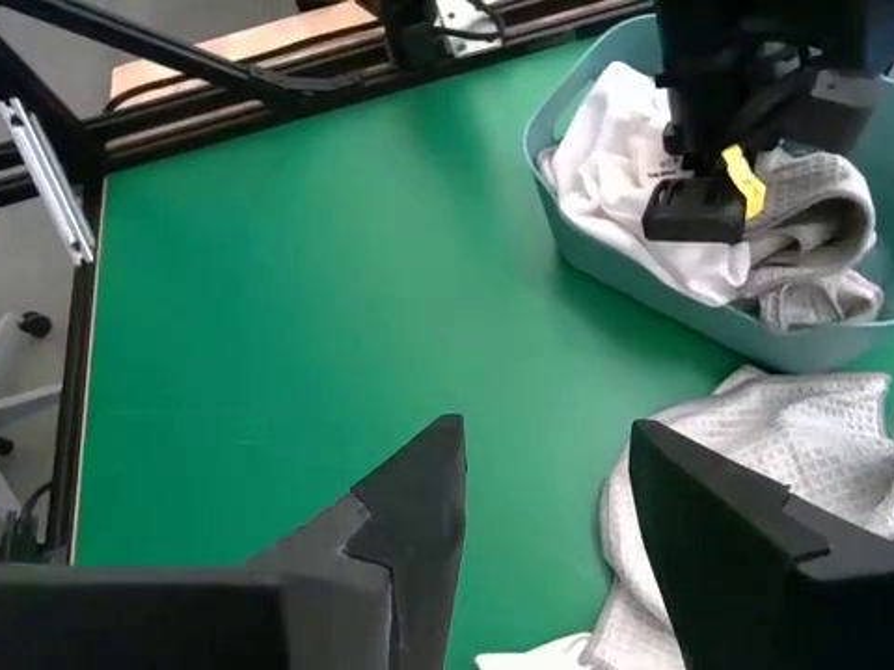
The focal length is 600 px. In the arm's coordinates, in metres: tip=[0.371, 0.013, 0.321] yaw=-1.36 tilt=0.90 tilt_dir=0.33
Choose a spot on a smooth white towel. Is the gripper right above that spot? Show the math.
Smooth white towel: at (606, 157)
Spot straight below the gripper: (583, 621)
Gap right in the picture ≈ 0.039 m
Gap up in the picture ≈ 0.288 m
Picture right, in the arm's axes = (cos(yaw), sin(yaw)) = (cos(-1.36), sin(-1.36)) = (0.209, -0.978)
Picture up, in the arm's axes = (-sin(yaw), cos(yaw)) = (0.978, 0.209)
Move = gap right * picture right + gap up * picture up = 0.039 * (0.209, -0.978) + 0.288 * (0.978, 0.209) = (0.290, 0.022) m
New position = tip + move = (0.371, 0.013) + (0.290, 0.022) = (0.661, 0.035) m
Distance to move = sqrt(0.290^2 + 0.022^2) = 0.291 m
Lined up (within 0.02 m)? 0.291 >= 0.02, so no
